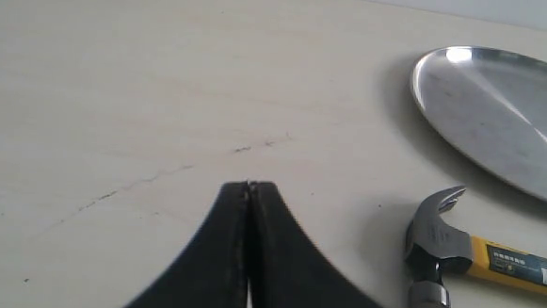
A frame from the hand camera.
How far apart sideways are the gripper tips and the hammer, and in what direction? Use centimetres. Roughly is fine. With respect to the gripper tips, the lateral displacement of the hammer is 12 cm right.
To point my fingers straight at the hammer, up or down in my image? For the fingers to point right at the hammer, the wrist-cam view says move down.
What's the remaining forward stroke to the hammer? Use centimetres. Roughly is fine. Depth-wise, along the approach, the hammer lies in front of the fingers by 14 cm.
